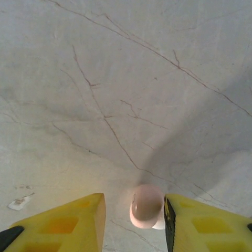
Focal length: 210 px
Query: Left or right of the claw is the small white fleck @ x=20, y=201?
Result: left
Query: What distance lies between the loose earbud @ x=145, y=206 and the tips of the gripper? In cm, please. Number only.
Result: 0.8
